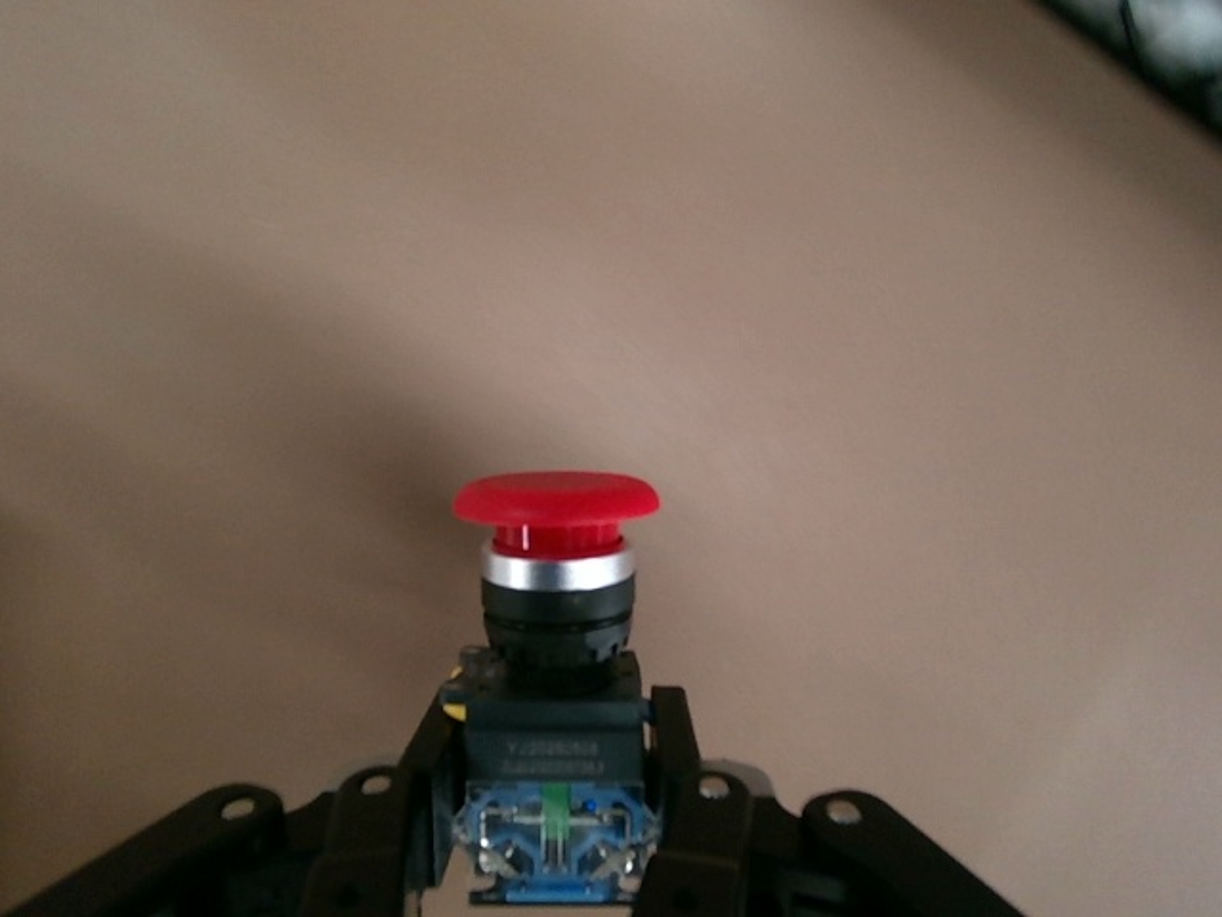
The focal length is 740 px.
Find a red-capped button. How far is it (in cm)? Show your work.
Location: (548, 514)
Edge pixels: (457, 514), (646, 514)
Size in the image = 646 - 457 = 189 px
True size: about 3.7 cm
Depth = focal length * true size / size in the image = 740 * 3.7 / 189 = 14.5 cm
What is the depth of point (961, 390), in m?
0.338
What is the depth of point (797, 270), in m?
0.328
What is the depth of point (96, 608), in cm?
31.5
